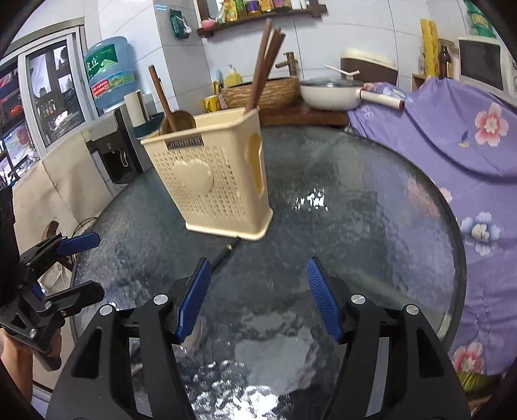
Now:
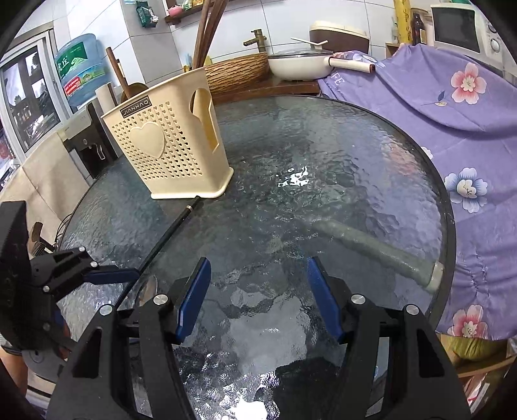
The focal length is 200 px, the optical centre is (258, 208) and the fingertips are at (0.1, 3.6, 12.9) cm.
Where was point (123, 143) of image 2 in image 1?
[164, 174]
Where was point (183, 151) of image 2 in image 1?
[231, 193]
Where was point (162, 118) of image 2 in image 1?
[214, 160]
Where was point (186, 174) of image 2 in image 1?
[230, 215]
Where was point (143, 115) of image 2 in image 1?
[192, 152]
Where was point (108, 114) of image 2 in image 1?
[150, 140]
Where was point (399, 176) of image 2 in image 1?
[419, 217]
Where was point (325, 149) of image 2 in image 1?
[353, 186]
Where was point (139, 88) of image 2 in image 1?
[183, 116]
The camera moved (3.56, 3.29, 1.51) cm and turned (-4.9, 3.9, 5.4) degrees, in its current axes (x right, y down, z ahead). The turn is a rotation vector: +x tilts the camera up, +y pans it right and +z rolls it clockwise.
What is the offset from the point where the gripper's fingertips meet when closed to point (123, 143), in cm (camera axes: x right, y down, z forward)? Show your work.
In image 1: (164, 174)
Lens distortion: too large to triangulate
Depth by eye ≈ 21.1 cm
Right of the camera ≈ -17.8 cm
Down from the camera ≈ -8.6 cm
From the fingertips = (right, down, depth) − fingertips = (-17.8, -8.6, 21.1) − (0.1, 3.6, 12.9) = (-17.9, -12.2, 8.2) cm
Would the fingertips close on that exact spot? no
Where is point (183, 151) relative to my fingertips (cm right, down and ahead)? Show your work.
In image 1: (231, 193)
Lens distortion: too large to triangulate
Depth by eye ≈ 20.9 cm
Right of the camera ≈ -8.5 cm
Down from the camera ≈ -6.5 cm
From the fingertips = (right, down, depth) − fingertips = (-8.5, -6.5, 20.9) − (0.1, 3.6, 12.9) = (-8.6, -10.1, 8.0) cm
Would the fingertips close on that exact spot? no
